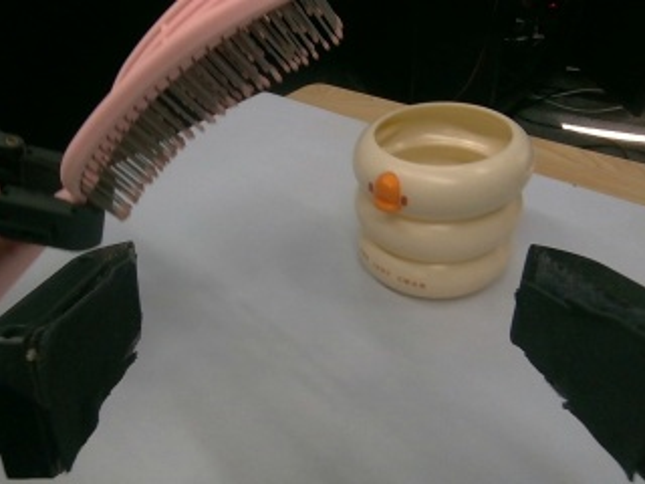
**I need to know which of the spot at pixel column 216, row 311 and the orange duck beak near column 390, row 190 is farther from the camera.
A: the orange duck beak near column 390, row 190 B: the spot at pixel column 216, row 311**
B

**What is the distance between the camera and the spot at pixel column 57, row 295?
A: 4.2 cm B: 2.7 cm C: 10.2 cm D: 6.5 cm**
D

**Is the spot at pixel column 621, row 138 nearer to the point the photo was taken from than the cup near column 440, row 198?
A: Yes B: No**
B

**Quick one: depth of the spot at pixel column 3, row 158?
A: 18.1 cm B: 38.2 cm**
A

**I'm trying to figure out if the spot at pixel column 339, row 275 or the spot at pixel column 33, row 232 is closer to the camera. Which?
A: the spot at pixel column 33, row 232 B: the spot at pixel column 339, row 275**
A

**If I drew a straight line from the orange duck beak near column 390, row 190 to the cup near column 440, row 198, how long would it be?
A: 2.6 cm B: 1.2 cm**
A

